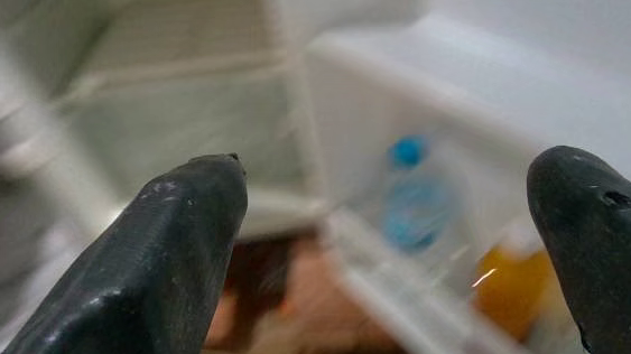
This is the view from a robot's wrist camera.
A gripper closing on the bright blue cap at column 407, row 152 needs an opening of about 4 centimeters.
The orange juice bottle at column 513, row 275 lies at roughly 37 centimeters from the camera.
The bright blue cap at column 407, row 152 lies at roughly 43 centimeters from the camera.
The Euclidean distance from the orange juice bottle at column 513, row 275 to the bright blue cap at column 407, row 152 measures 14 centimeters.
